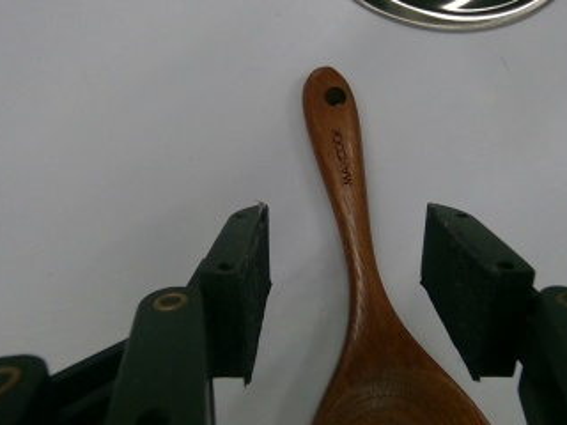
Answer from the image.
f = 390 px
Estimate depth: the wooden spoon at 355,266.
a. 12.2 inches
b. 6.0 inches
b.
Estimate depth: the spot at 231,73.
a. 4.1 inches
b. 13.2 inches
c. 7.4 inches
c.
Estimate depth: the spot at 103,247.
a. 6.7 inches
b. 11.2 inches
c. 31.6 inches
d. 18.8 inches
a.
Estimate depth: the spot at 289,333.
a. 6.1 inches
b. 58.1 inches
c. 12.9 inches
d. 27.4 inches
a.
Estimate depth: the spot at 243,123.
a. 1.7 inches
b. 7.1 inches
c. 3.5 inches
b.
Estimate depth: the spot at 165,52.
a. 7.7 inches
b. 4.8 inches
a.
